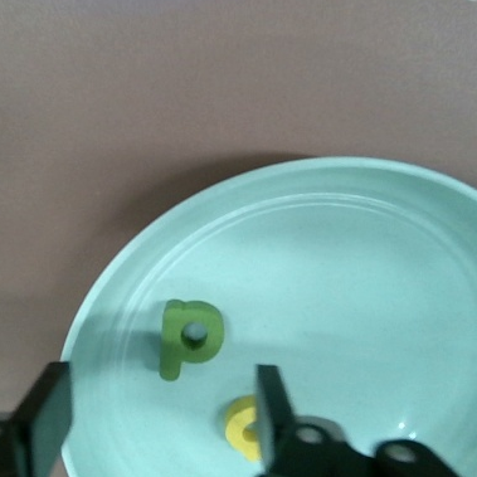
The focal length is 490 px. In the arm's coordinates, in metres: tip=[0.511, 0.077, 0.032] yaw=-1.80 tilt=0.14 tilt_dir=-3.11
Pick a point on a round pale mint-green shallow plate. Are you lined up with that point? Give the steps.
Round pale mint-green shallow plate: at (412, 314)
Going straight down, the gripper lands at: (167, 347)
Offset right in the image ≈ 0.099 m
Offset up in the image ≈ 0.010 m
Image right, in the arm's axes = (cos(yaw), sin(yaw)) = (cos(-1.80), sin(-1.80)) = (-0.227, -0.974)
Image up, in the arm's axes = (-sin(yaw), cos(yaw)) = (0.974, -0.227)
Move = offset right · image right + offset up · image up = 0.099 · (-0.227, -0.974) + 0.010 · (0.974, -0.227) = (-0.013, -0.099) m
New position = tip + move = (0.511, 0.077) + (-0.013, -0.099) = (0.498, -0.022) m
Length of the move = √((-0.013)² + (-0.099)²) = 0.100 m
Lined up (within 0.02 m)? 0.100 ≥ 0.02, so no
